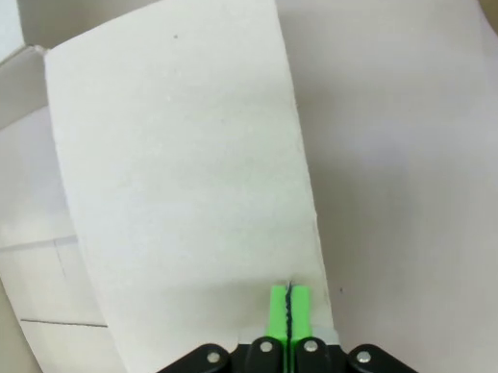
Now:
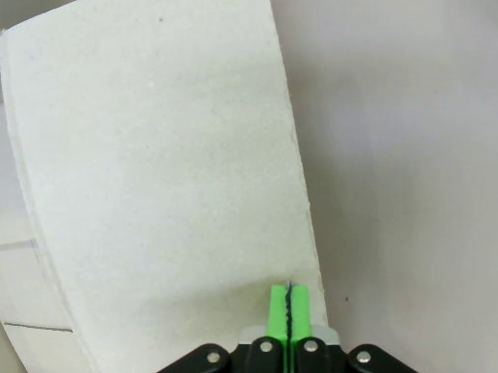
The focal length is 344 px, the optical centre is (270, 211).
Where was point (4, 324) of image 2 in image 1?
[20, 320]
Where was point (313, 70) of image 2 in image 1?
[309, 91]
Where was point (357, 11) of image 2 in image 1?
[346, 39]
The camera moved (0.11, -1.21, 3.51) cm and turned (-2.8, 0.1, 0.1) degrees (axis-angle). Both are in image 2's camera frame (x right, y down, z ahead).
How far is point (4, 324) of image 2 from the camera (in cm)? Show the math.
Same point in image 1: (20, 320)
Lens distortion: too large to triangulate
Estimated depth ≈ 29.6 cm
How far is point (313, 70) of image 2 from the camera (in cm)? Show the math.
Same point in image 1: (309, 91)
Lens distortion: too large to triangulate
Estimated depth ≈ 19.1 cm
